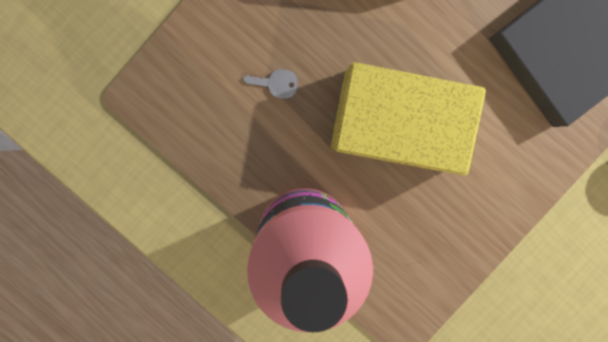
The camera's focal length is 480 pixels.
Q1. If you measured straight from the key at [276, 83] to the bottle at [309, 262] with a ruler, what would you get?
A1. About 16.5 cm.

Q2. How far does the camera sit from the sponge at [407, 119]?
A2. About 31.0 cm.

Q3. Need depth of the key at [276, 83] from the camera.
A3. About 34.3 cm.

Q4. Going by depth from the camera, is the bottle at [309, 262] the nearer one relative to the point at [353, 184]?
A4. Yes.

